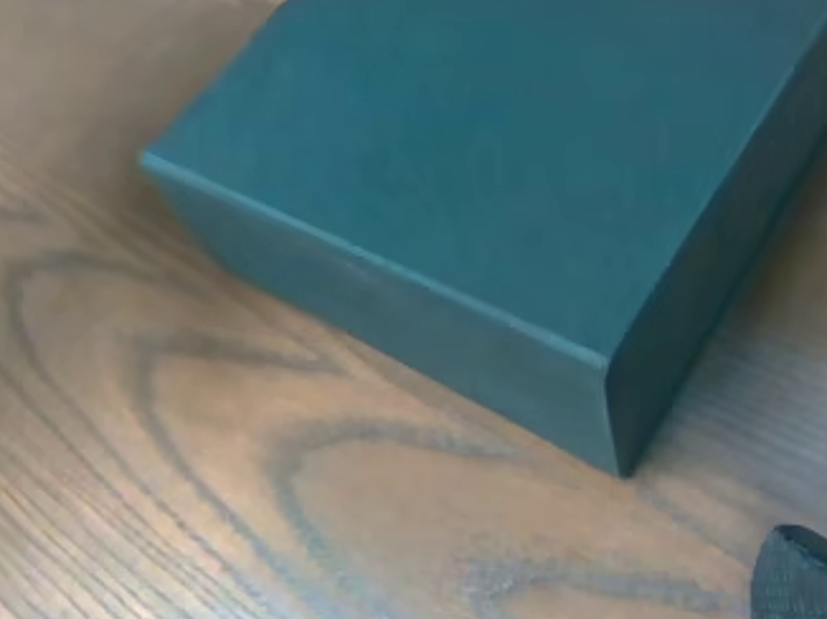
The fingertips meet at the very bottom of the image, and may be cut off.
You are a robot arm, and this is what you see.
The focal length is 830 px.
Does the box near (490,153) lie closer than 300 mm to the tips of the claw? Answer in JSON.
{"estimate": true}

